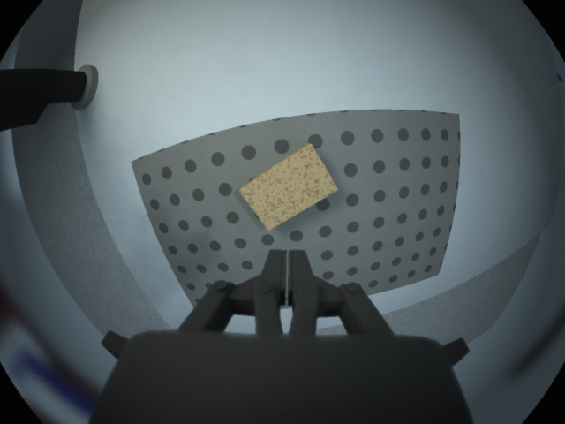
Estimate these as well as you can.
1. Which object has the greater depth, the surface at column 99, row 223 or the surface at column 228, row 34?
Of the surface at column 99, row 223 and the surface at column 228, row 34, the one sitting further away is the surface at column 99, row 223.
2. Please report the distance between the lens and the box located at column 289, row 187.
The range from the camera to the box located at column 289, row 187 is 24.4 centimeters.
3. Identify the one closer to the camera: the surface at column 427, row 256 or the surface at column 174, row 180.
Measured from the camera, the closer of the surface at column 427, row 256 and the surface at column 174, row 180 is the surface at column 174, row 180.
